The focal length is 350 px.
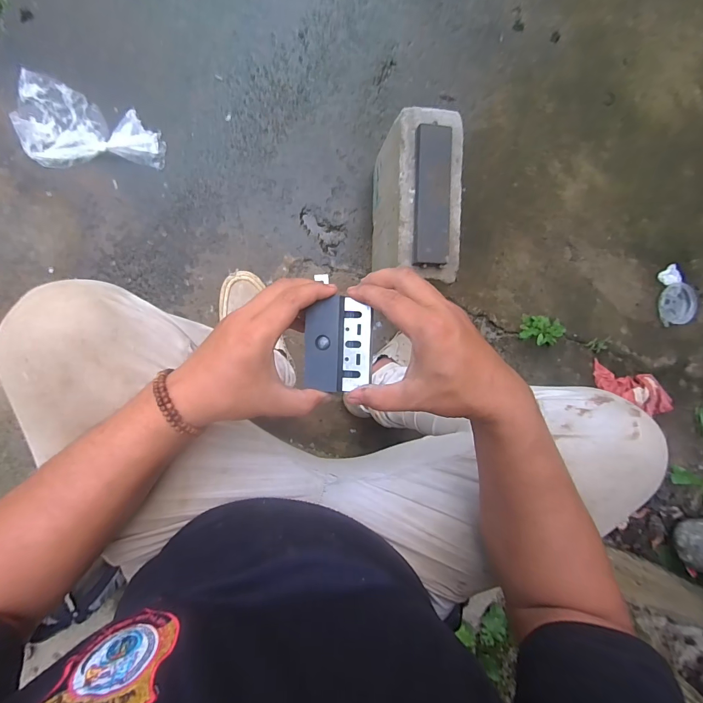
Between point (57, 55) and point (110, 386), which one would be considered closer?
point (110, 386)

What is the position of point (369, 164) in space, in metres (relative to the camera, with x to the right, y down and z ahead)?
(0.036, -0.379, 0.707)

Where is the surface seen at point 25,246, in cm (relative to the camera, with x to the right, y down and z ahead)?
(-61.4, -19.9, 63.6)

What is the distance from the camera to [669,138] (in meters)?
0.780

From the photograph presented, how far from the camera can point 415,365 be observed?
27.5cm

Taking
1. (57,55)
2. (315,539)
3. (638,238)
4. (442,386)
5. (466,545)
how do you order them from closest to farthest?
1. (442,386)
2. (315,539)
3. (466,545)
4. (57,55)
5. (638,238)

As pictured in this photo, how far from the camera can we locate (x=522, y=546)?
0.998ft

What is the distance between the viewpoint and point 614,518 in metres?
0.352

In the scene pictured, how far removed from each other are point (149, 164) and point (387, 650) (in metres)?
0.800

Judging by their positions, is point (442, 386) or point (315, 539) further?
point (315, 539)

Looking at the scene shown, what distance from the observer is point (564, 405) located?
39.3 centimetres

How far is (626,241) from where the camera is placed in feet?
2.597

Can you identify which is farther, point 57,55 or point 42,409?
point 57,55

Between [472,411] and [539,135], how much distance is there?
0.742m

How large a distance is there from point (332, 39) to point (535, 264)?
610mm

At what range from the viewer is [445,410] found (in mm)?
279

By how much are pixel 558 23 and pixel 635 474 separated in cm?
90.0

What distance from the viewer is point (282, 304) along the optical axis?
27.0 cm

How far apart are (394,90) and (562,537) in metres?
0.796

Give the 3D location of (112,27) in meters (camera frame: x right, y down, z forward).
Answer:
(-0.441, -0.596, 0.621)

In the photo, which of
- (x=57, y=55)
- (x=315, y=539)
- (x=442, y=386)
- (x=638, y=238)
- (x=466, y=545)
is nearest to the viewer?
(x=442, y=386)

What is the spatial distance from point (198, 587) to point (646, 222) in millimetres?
1030

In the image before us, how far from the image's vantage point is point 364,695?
189mm
